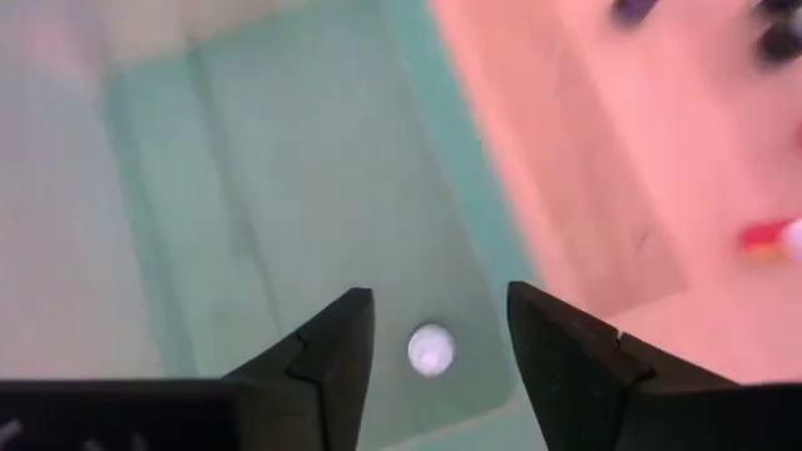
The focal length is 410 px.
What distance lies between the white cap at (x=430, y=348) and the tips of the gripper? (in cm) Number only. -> 5.8
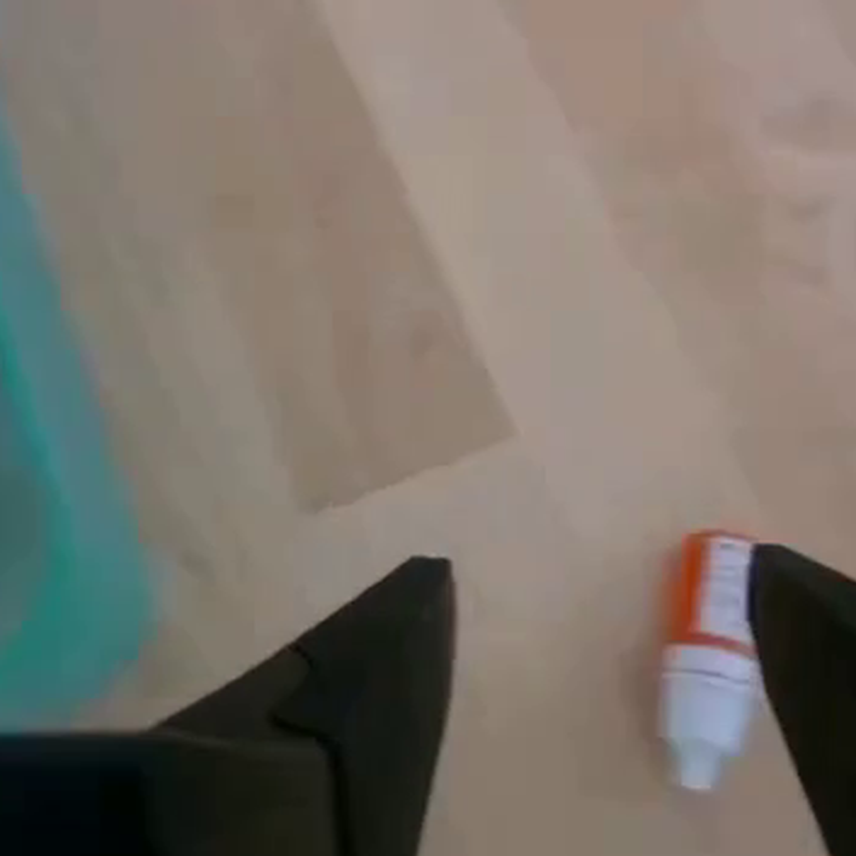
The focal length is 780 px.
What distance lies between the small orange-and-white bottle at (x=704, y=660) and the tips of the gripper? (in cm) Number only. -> 5.8
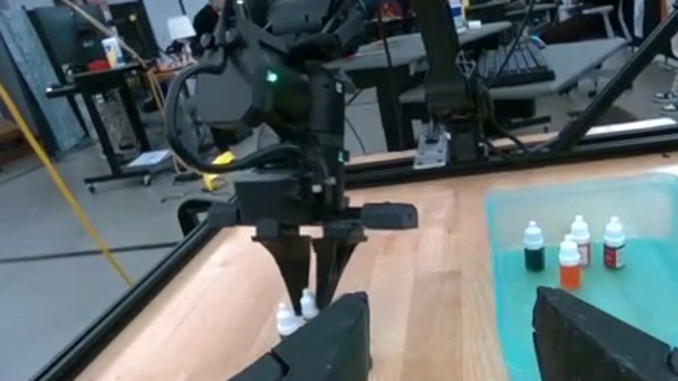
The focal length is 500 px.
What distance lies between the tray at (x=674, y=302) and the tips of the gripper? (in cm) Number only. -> 37.1
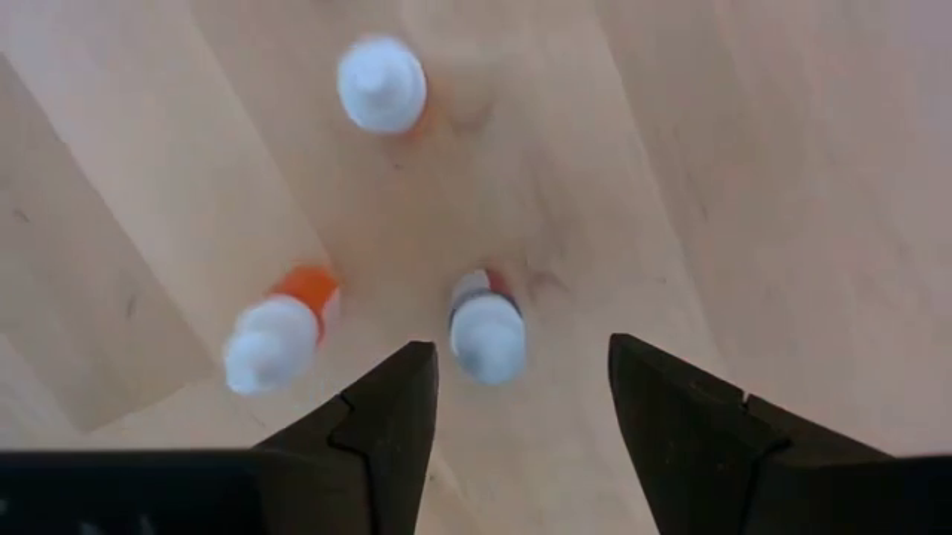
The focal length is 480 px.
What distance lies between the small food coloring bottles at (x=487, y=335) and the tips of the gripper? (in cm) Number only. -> 1.2
